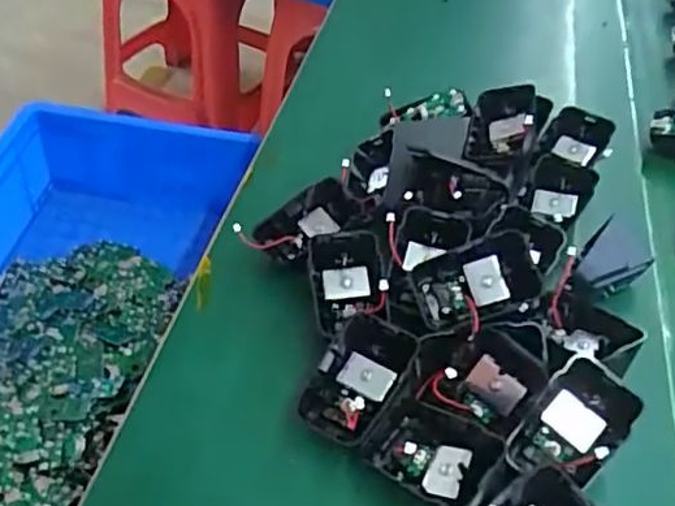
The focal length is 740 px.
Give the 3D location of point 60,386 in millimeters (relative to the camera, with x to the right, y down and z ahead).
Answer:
(-308, 149, 819)

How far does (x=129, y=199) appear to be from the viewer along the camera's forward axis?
3.594ft

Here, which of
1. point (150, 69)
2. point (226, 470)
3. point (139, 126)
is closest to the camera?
point (226, 470)

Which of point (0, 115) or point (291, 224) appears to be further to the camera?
point (0, 115)

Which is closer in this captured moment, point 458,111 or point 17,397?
point 458,111

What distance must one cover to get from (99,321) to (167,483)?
0.56 metres

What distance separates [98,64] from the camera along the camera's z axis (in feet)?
7.08

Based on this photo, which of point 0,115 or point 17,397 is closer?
point 17,397

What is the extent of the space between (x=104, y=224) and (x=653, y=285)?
0.84m

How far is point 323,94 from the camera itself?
1.30 meters

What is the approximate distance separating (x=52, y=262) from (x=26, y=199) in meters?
0.10

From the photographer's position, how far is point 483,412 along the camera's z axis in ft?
1.28

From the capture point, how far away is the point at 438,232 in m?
0.47

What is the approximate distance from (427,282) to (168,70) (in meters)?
1.64

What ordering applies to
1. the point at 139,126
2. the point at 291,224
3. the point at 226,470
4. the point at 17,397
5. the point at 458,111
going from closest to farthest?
1. the point at 226,470
2. the point at 291,224
3. the point at 458,111
4. the point at 17,397
5. the point at 139,126

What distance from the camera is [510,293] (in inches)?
16.49

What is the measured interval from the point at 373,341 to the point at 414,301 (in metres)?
0.06

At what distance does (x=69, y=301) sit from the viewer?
923 mm

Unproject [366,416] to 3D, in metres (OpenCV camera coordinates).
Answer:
(0.015, 0.086, 0.387)

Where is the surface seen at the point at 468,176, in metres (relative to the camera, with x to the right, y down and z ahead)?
(0.091, -0.053, 0.514)

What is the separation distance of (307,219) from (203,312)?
0.10 metres

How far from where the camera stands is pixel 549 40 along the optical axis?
854mm

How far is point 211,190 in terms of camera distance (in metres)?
1.07
